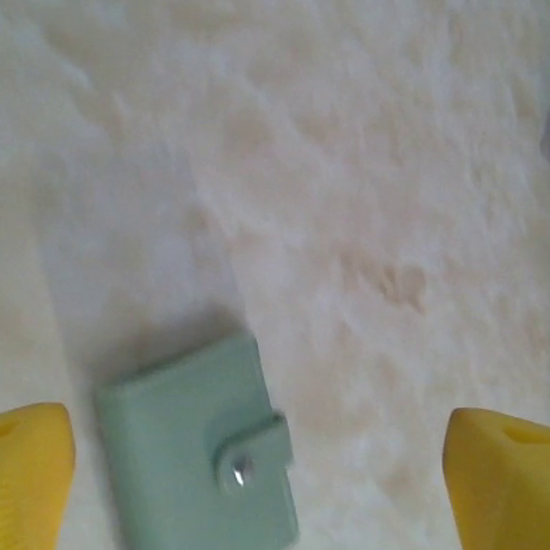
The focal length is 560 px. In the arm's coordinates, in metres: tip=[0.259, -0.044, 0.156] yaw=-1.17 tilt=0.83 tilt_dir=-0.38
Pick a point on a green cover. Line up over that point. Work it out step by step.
Green cover: pixel (184, 422)
Where the gripper would land: (23, 349)
Gap right in the image ≈ 0.058 m
Gap up in the image ≈ -0.031 m
Image right, in the arm's axes = (cos(yaw), sin(yaw)) = (cos(-1.17), sin(-1.17)) = (0.390, -0.921)
Image up, in the arm's axes = (-sin(yaw), cos(yaw)) = (0.921, 0.390)
Move = gap right · image right + gap up · image up = 0.058 · (0.390, -0.921) + (-0.031) · (0.921, 0.390) = (-0.006, -0.066) m
Target = tip + move = (0.259, -0.044) + (-0.006, -0.066) = (0.253, -0.110) m
Length of the move = √((-0.006)² + (-0.066)²) = 0.066 m
Lined up before moving (within 0.02 m)? 0.066 ≥ 0.02, so no
